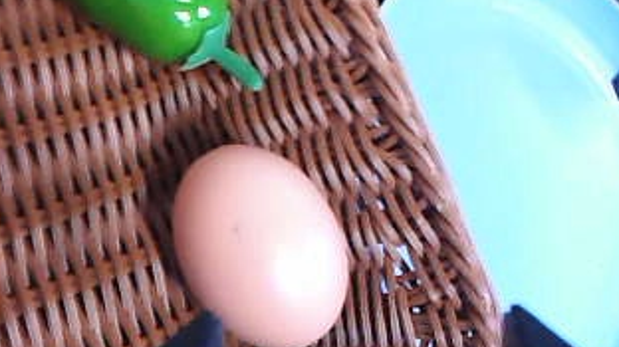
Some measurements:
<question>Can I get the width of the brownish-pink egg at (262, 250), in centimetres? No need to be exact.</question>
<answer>6 centimetres</answer>
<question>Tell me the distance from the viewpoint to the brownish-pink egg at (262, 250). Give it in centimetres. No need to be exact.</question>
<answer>23 centimetres</answer>
